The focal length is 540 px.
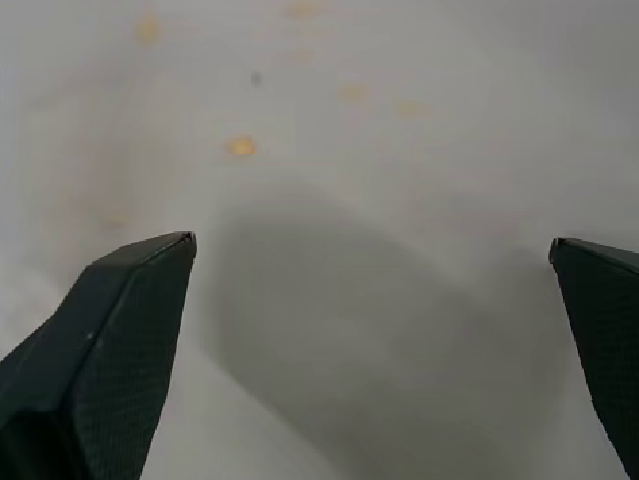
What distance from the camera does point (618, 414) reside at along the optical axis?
0.08 m

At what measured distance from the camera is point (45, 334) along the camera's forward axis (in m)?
0.07

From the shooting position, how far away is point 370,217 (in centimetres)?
11.0

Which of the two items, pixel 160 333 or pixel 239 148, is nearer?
pixel 160 333

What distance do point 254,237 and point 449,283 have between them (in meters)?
0.04

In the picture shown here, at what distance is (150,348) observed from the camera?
0.259 ft

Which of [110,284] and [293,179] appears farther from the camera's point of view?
[293,179]

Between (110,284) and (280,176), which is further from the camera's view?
(280,176)

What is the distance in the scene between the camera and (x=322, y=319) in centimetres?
11.0

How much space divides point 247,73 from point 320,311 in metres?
0.06

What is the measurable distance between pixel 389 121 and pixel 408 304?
0.125 feet

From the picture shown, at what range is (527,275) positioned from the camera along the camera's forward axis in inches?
4.01

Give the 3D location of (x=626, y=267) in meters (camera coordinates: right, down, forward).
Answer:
(0.045, 0.004, 0.078)

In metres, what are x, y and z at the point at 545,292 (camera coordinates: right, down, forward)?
(0.042, 0.010, 0.101)

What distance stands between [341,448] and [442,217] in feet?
0.16

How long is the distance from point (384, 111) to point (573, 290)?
0.166 ft

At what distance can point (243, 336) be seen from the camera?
0.370 ft

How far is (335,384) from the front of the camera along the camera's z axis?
0.11 meters

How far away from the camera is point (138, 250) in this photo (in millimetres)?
87

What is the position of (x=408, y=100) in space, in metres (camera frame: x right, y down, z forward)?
(0.018, -0.029, 0.110)
